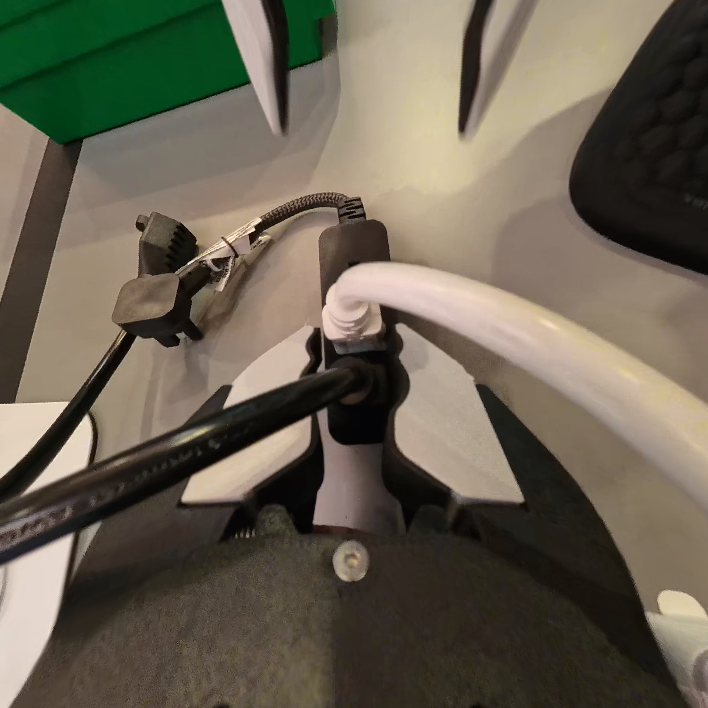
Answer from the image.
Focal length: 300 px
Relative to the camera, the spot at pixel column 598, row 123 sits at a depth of 16 cm.
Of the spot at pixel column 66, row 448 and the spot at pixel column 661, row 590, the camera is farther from the spot at pixel column 66, row 448.
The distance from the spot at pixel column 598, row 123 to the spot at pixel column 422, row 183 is 10 cm.
